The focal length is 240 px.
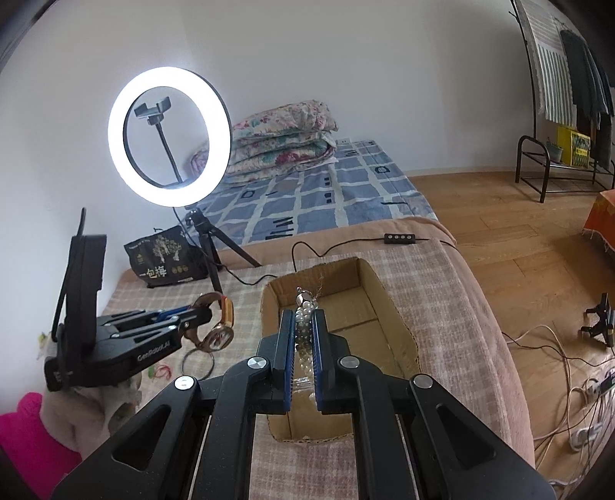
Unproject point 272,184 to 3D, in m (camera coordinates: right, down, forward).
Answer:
(-0.137, -0.324, 1.034)

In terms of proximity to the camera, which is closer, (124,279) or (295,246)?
(295,246)

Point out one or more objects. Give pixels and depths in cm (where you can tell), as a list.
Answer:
- bangle [198, 364]
- remote [402, 239]: 46.8 cm
- tripod [168, 134]
- watch [221, 337]: 19.5 cm
- floor [557, 365]
- box [380, 292]: 32.3 cm

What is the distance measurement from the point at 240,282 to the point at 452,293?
42.1 cm

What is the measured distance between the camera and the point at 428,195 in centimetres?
124.1

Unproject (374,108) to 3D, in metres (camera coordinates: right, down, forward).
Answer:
(0.461, -0.936, 1.247)

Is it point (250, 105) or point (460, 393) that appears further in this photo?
point (250, 105)

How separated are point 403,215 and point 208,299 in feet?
1.726

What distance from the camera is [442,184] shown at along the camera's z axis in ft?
4.311

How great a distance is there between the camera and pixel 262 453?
0.217 m

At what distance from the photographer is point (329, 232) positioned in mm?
569

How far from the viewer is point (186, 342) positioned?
1.301ft

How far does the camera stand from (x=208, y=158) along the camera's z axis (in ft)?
1.064

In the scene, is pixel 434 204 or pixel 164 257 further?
pixel 434 204

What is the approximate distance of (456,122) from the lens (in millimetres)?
1183

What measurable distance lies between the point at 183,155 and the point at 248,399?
1314 mm

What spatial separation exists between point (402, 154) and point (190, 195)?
1.477 meters

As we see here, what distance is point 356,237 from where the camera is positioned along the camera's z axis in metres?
0.524
